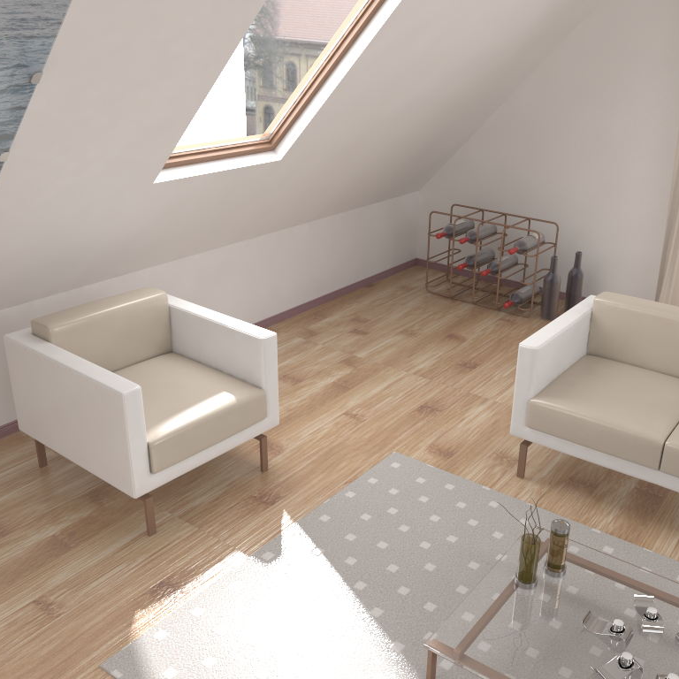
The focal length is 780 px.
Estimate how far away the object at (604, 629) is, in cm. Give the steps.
Edge pixels: (586, 613), (630, 641)
Real span ≈ 15.5 cm
Span in the image = sqrt((630 - 586)^2 + (641 - 613)^2) = 52 px
Distance = focal length * real span / span in the image = 780 * 15.5 / 52 = 232.5 cm
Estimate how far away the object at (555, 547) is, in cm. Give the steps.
Edge pixels: (562, 519), (553, 576)
Real span ≈ 19.1 cm
Span in the image = sqrt((562 - 553)^2 + (576 - 519)^2) = 58 px
Distance = focal length * real span / span in the image = 780 * 19.1 / 58 = 256.9 cm
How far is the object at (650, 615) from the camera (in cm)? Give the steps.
Edge pixels: (642, 594), (654, 633)
Real span ≈ 12.7 cm
Span in the image = sqrt((654 - 642)^2 + (633 - 594)^2) = 41 px
Distance = focal length * real span / span in the image = 780 * 12.7 / 41 = 241.6 cm
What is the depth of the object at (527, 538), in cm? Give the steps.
Edge pixels: (501, 503), (517, 586)
Real span ≈ 26.8 cm
Span in the image = sqrt((517 - 501)^2 + (586 - 503)^2) = 85 px
Distance = focal length * real span / span in the image = 780 * 26.8 / 85 = 245.9 cm
